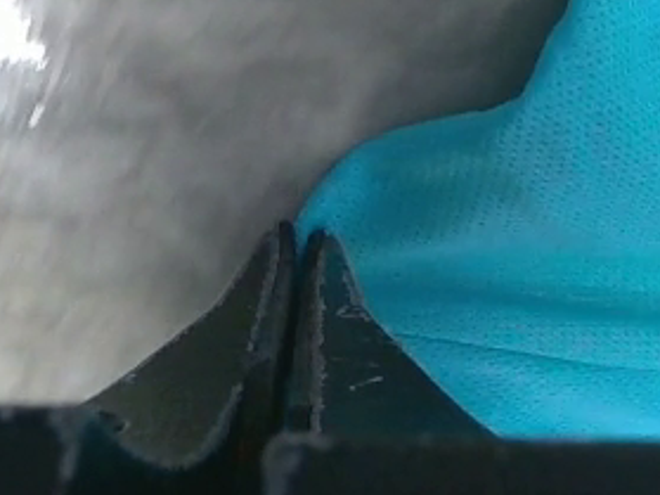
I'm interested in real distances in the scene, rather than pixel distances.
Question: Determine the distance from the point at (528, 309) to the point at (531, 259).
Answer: 1.1 cm

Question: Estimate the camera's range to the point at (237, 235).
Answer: 15.1 cm

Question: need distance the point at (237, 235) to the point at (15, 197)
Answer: 3.5 cm

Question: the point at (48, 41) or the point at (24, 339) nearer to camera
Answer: the point at (48, 41)

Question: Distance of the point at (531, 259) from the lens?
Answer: 15.7 cm

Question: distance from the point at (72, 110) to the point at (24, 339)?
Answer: 4.3 cm

